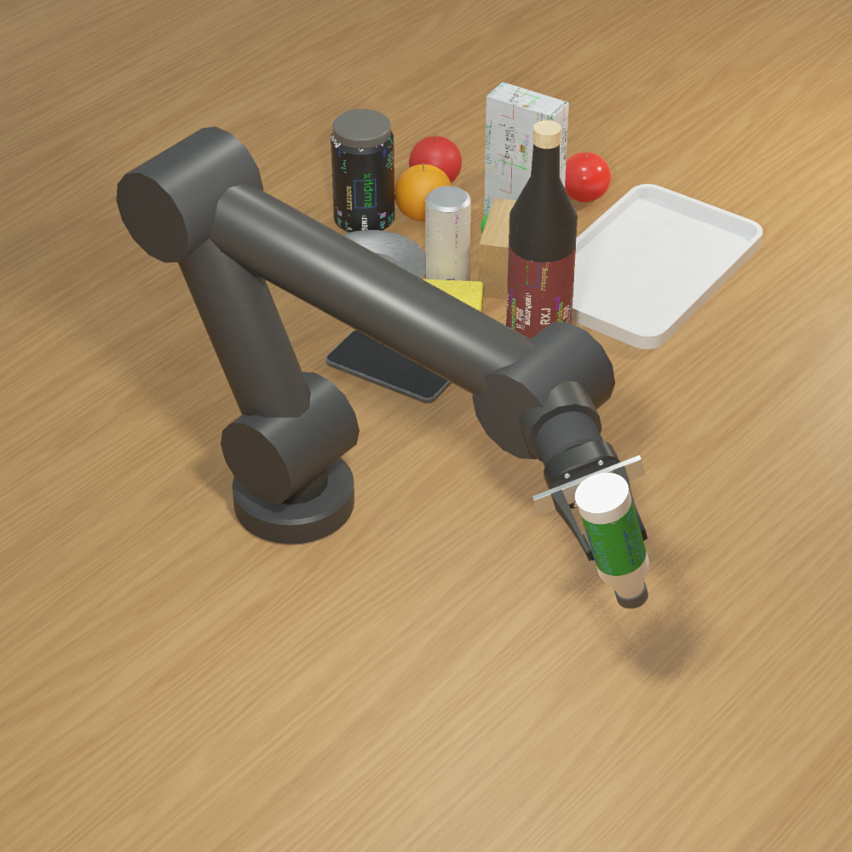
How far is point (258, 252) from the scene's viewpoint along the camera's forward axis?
1962 millimetres

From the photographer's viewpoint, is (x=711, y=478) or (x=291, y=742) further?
(x=711, y=478)

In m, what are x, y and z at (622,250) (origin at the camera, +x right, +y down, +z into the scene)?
(0.245, -0.219, 2.508)

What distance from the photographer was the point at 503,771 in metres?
1.879

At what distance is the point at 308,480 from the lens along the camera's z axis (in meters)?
2.073

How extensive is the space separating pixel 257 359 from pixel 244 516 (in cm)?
18.7

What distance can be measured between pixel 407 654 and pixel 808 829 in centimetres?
42.5

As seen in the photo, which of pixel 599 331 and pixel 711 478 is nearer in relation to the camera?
pixel 711 478

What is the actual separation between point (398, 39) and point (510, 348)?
1.061 m

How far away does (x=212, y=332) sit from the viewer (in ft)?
6.632

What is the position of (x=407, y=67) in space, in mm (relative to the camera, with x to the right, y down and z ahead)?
(-26, -507, 2852)

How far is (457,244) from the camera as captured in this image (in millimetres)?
2382

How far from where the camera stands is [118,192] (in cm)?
197.2

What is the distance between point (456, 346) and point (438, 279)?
457 millimetres

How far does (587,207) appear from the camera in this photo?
8.482 ft

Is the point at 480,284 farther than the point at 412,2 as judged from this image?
No

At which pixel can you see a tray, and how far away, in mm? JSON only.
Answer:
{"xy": [656, 263], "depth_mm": 2486}

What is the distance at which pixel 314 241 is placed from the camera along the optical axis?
196.3 centimetres

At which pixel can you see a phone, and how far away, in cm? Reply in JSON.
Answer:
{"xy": [385, 368], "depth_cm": 232.2}
